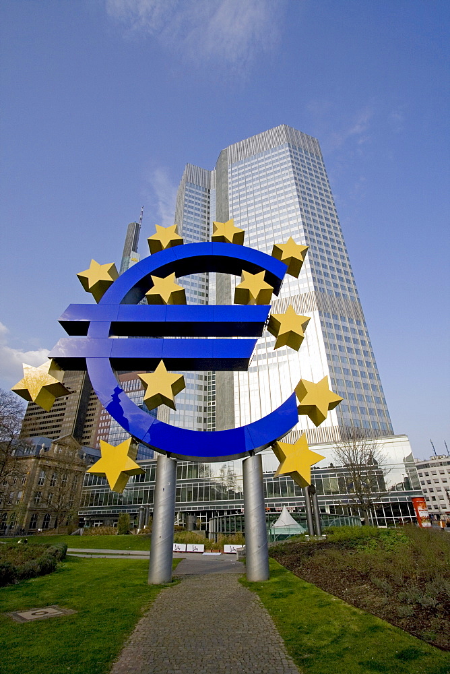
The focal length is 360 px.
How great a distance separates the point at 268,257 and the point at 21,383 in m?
9.81

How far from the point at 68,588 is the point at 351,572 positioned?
8.87 m

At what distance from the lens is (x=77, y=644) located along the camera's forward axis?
6.34 metres

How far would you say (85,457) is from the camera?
242 feet

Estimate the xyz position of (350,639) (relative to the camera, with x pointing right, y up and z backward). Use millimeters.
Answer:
(2206, -5316, -6363)

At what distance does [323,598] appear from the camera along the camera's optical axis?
29.7 feet

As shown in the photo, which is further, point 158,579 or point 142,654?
point 158,579

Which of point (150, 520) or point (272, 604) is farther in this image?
point (150, 520)

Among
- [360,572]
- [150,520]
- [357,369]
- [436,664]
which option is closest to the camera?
[436,664]

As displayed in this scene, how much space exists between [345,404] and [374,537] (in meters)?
50.2

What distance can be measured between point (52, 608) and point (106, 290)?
32.4 feet

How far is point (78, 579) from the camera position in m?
13.2

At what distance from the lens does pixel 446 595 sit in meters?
7.78

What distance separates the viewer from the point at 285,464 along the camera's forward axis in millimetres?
11172

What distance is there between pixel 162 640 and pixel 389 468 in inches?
1937

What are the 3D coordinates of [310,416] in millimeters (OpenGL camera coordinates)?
(2871, -2646, -12117)

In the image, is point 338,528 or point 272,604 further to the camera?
point 338,528

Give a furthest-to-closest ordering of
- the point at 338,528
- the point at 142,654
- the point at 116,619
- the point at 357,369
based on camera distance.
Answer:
the point at 357,369 > the point at 338,528 > the point at 116,619 > the point at 142,654

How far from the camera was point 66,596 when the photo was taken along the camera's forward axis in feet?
33.7

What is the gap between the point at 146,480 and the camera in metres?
52.5

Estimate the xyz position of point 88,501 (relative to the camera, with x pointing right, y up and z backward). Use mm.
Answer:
(-21299, -25716, -56594)

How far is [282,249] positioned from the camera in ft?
47.1

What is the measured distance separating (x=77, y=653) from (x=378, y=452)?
43.5 metres
